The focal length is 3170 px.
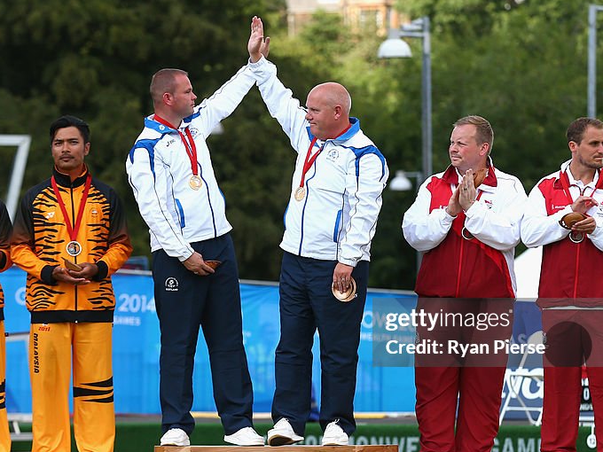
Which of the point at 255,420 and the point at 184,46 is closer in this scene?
the point at 255,420

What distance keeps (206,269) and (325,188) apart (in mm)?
797

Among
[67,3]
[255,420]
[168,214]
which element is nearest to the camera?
[168,214]

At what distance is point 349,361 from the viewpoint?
1755 centimetres

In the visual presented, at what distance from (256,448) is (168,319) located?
105 centimetres

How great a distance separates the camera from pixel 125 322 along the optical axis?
31.9 m

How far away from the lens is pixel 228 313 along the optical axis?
702 inches

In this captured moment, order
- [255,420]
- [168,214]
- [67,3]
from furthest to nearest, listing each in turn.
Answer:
[67,3] → [255,420] → [168,214]

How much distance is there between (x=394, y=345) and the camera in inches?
762

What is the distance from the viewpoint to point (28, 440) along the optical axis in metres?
30.5

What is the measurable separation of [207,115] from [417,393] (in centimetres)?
196

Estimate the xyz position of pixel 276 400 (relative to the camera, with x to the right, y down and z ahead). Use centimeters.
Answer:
(-14, 97, 1766)

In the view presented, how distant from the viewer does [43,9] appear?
6829 centimetres

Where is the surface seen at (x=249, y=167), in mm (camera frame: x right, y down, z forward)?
(-1151, -1289, 70433)

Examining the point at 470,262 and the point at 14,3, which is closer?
the point at 470,262

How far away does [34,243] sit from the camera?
17633mm

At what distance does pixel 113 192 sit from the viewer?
18.0 metres

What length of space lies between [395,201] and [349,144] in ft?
203

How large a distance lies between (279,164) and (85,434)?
53.4 m

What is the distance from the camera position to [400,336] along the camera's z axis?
19.1 m

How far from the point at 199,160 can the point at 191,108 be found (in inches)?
12.8

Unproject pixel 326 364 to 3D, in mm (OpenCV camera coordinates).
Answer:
(140, 768, 17563)

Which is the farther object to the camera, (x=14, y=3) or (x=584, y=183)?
(x=14, y=3)
